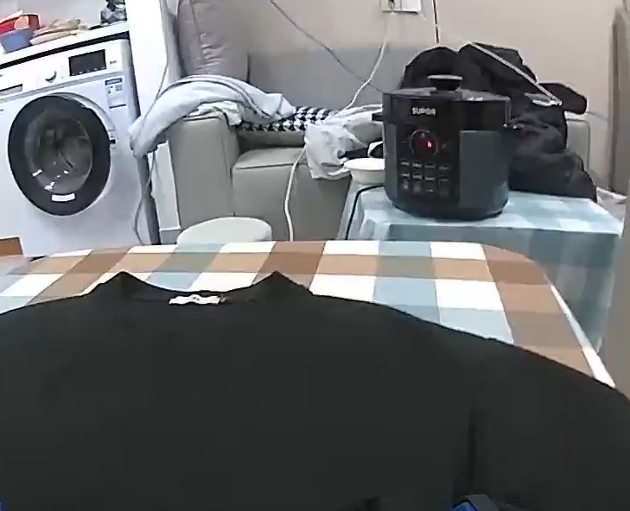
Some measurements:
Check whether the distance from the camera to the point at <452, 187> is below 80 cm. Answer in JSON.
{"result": false}
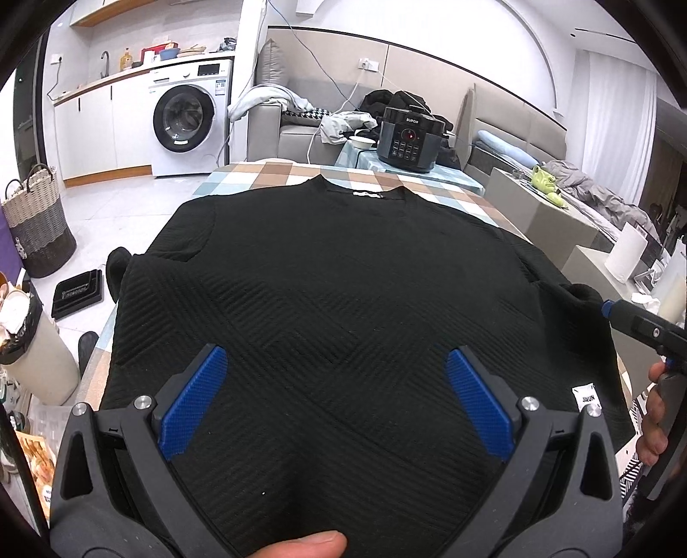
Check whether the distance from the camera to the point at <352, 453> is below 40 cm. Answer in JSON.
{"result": true}
